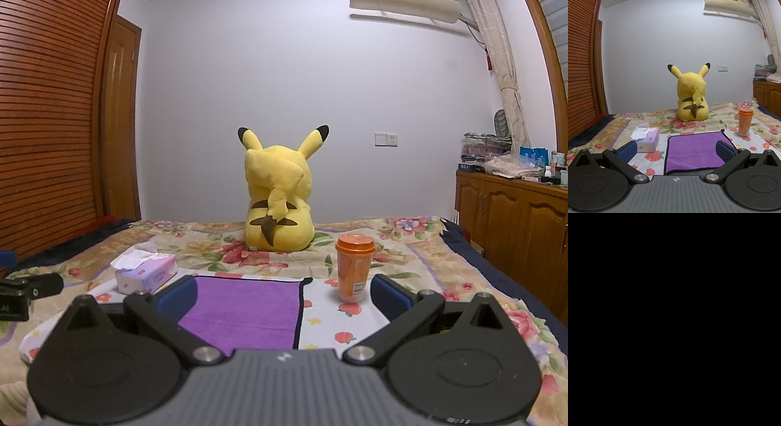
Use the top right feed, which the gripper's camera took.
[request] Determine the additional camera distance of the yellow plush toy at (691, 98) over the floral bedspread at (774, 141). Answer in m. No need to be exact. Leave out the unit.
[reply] 0.4
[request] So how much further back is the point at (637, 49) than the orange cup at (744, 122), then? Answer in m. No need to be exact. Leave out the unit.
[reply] 1.2
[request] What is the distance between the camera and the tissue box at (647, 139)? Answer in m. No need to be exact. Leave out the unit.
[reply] 0.5
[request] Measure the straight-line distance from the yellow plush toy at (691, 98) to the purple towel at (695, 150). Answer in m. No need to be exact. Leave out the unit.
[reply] 0.5
